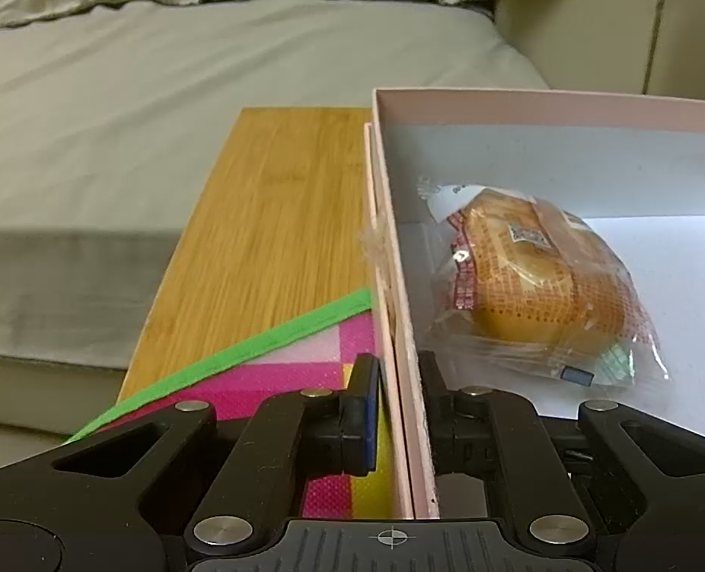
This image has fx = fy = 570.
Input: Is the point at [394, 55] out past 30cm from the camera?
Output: yes
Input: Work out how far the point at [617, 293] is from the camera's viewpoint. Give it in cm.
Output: 17.9cm
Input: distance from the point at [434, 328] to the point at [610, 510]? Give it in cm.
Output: 11.6cm
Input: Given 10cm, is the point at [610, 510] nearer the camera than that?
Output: yes
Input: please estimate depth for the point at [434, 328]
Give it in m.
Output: 0.187m
